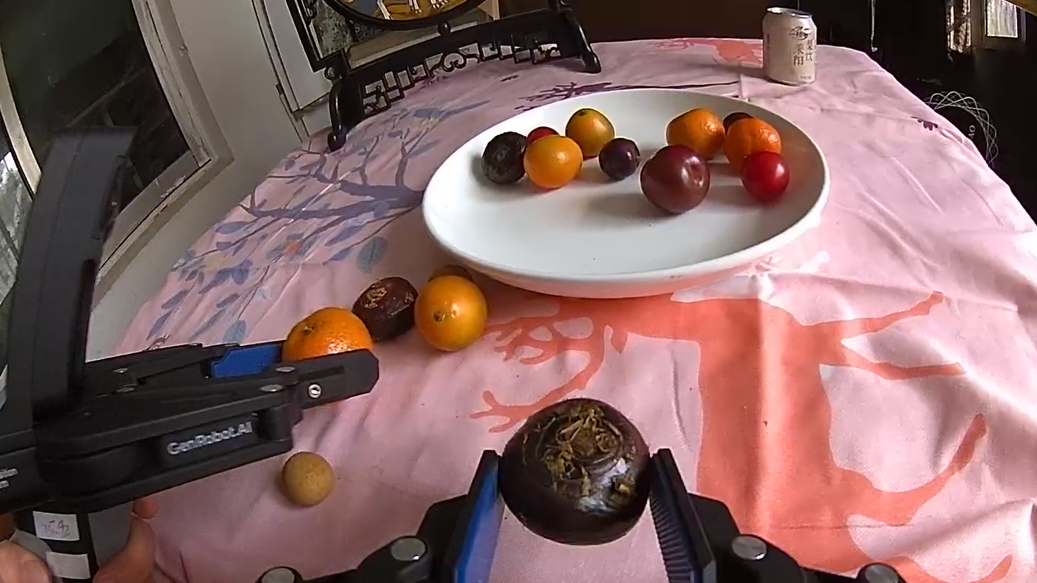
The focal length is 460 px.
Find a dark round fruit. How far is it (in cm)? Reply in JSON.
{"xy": [576, 472], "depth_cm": 10.6}
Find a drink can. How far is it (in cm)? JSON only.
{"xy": [790, 47], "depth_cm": 38.2}
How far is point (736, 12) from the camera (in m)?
0.885
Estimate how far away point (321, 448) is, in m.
0.192
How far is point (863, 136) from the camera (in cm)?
30.4
